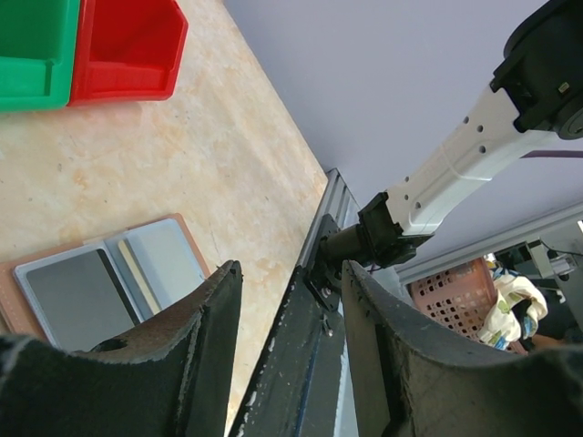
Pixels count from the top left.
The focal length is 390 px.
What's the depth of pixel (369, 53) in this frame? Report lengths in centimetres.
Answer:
74 cm
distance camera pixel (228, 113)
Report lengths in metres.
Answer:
0.51 m
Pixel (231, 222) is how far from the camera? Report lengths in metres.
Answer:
0.41 m
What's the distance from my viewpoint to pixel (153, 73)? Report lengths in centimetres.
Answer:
32 cm
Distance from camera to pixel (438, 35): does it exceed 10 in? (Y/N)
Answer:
Y
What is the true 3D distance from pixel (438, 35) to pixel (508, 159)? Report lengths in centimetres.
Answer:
44 cm
